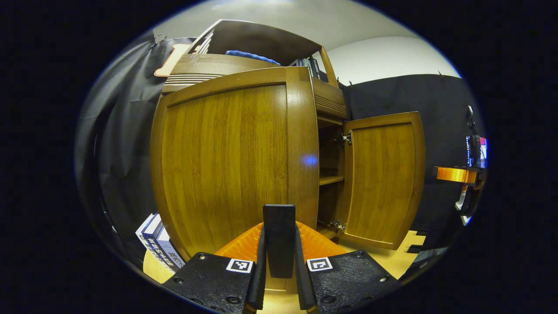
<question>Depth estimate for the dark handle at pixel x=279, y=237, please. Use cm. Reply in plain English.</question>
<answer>10.5 cm or so.</answer>
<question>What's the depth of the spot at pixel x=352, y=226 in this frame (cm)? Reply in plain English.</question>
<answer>The camera is 39.2 cm from the spot at pixel x=352, y=226.</answer>
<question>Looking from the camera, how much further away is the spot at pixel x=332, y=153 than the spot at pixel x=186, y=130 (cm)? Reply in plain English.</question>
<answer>28.3 cm behind.</answer>
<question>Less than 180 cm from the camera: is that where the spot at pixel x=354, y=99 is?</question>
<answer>yes</answer>
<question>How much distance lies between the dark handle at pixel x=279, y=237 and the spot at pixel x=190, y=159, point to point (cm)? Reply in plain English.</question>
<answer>The distance is about 17.0 cm.</answer>
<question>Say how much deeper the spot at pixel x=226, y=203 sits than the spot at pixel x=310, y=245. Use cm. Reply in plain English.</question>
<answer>My estimate is 10.0 cm.</answer>
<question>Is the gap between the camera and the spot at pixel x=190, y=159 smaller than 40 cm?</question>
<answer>yes</answer>
